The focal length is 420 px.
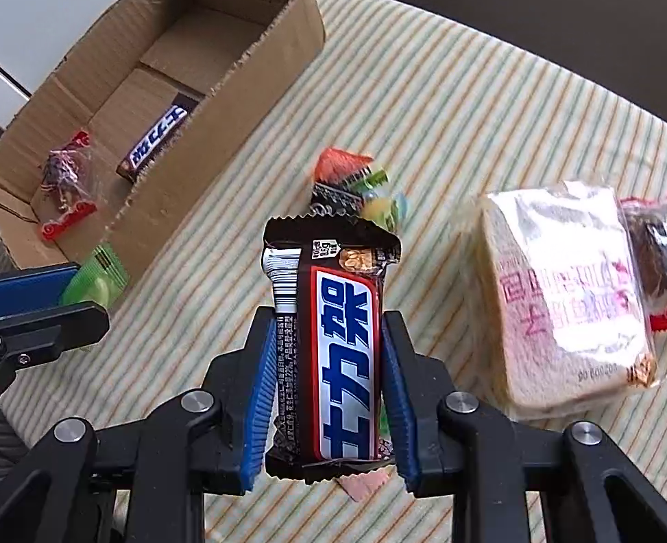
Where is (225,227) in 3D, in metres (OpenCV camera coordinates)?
(-0.067, -0.027, 0.255)

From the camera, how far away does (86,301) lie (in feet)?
0.467

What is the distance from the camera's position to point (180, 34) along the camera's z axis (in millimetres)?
304

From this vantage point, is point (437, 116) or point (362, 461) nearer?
point (362, 461)

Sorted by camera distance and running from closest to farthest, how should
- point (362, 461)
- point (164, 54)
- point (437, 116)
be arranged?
1. point (362, 461)
2. point (437, 116)
3. point (164, 54)

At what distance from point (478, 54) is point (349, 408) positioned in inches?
10.08

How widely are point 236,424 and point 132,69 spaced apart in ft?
1.143

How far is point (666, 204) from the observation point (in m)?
0.189

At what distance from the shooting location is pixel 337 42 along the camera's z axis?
10.86 inches

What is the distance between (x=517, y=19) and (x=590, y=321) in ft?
2.100

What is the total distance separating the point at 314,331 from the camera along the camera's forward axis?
0.108 m

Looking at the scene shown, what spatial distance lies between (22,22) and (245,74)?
0.248 m

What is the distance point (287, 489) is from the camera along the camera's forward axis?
0.209m

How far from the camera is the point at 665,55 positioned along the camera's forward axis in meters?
0.430

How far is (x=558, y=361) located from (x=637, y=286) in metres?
0.060

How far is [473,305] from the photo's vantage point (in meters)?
0.216

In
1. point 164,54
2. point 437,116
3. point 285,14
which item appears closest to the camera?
point 285,14

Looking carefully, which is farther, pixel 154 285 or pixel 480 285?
pixel 154 285

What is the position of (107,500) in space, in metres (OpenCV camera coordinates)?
(-0.045, 0.049, 0.067)

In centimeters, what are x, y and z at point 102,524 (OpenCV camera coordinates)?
(-4.4, 5.2, 6.2)

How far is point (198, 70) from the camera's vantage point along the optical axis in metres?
0.288

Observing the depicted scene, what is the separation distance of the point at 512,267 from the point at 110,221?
0.261 m

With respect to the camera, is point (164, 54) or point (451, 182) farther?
point (164, 54)
